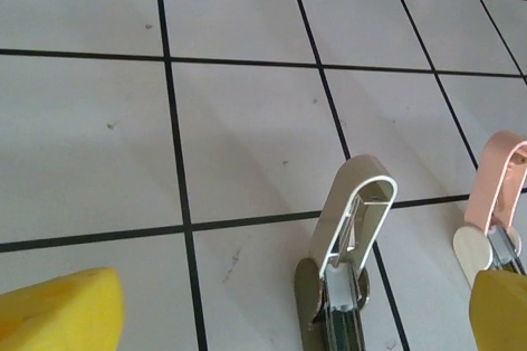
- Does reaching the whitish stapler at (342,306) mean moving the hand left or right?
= right
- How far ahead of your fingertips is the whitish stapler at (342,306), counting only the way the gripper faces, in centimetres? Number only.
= 7.3
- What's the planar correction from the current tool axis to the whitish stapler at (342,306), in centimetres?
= right by 2.1 and down by 8.7
